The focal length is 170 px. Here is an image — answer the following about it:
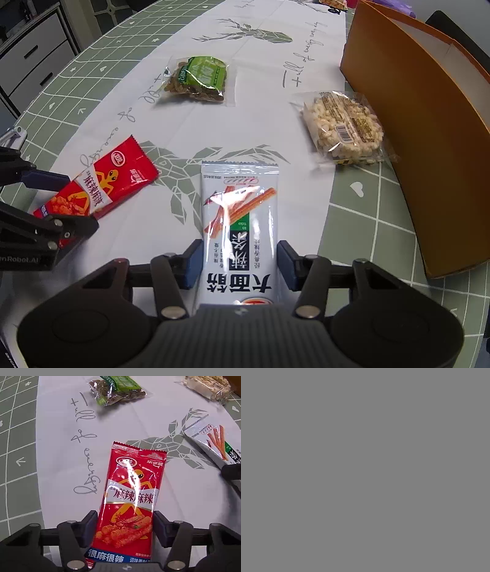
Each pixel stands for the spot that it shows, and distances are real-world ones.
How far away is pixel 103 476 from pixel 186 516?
0.098m

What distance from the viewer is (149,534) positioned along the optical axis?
0.474 ft

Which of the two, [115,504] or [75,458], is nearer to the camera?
[115,504]

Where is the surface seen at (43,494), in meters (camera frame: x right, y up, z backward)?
(-0.086, -0.023, -0.178)

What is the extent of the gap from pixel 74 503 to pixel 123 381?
0.174 meters

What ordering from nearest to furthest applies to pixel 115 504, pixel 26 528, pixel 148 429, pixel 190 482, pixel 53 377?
pixel 26 528
pixel 115 504
pixel 190 482
pixel 148 429
pixel 53 377

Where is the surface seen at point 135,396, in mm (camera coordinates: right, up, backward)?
(21, 111, -227)

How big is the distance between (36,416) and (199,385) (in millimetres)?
264

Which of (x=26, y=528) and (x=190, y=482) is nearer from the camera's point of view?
(x=26, y=528)

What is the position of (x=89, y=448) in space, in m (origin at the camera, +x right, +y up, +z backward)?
(-0.037, 0.030, -0.200)

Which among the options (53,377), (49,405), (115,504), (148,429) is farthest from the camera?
(53,377)

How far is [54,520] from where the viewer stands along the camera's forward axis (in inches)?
6.51

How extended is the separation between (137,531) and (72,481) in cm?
8.9

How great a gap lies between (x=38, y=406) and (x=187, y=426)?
0.752ft

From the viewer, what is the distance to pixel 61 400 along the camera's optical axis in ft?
0.787

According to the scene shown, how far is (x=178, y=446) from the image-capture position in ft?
0.656

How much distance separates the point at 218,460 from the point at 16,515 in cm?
24.7

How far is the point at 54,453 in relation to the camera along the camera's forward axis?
0.654 feet

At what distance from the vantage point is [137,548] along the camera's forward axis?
0.455 ft

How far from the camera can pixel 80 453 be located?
0.650ft

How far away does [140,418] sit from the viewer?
0.717 ft

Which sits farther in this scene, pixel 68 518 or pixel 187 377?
pixel 187 377

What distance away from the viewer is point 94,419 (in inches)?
8.66
